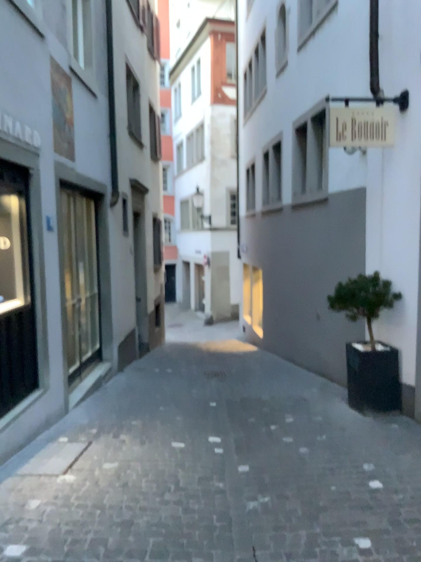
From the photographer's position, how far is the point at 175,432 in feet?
14.1

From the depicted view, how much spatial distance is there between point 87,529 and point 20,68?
3719 millimetres

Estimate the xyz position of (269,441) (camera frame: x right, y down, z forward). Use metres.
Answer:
(0.52, 1.42, 4.06)

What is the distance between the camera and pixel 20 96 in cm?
414

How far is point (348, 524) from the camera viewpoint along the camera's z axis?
2619 millimetres

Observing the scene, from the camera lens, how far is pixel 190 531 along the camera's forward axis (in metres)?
2.58

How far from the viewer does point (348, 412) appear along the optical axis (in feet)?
15.6

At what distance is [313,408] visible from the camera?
4.96m

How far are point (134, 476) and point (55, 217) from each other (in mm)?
2690

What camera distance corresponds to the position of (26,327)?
433cm

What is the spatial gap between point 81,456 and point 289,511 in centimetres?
170

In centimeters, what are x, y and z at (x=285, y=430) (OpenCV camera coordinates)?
(69, 142, 433)

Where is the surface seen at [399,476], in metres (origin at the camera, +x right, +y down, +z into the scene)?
(1.29, 1.37, 3.22)

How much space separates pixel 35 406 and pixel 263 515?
2.48 metres

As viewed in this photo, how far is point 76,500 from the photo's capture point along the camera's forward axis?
292 cm

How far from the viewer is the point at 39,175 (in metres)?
4.47
